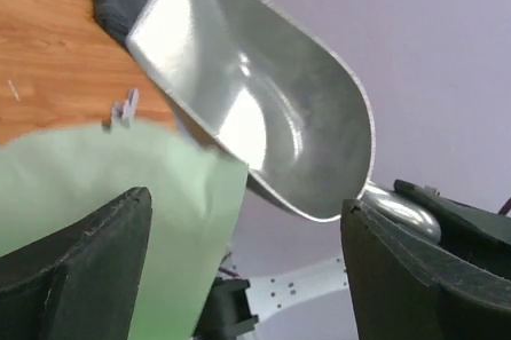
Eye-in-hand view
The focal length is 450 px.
Which way is the grey metal scoop seen at (277, 99) from the gripper, left or right? Answer in JSON. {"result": "right"}
How much approach distance remains between the fingertips and the grey metal scoop seen at (277, 99) (centimetres)? Answer in JSON. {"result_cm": 8.7}
